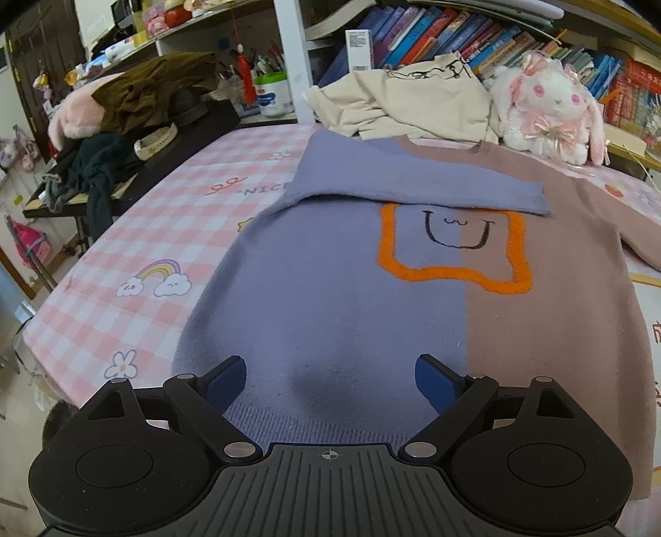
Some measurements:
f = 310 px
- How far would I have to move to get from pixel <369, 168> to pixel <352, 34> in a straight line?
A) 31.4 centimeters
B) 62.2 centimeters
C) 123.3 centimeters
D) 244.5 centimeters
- A)
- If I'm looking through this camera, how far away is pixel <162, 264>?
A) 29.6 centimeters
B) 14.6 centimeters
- A)
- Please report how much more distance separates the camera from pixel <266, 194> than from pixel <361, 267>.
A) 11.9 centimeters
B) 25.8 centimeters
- A)
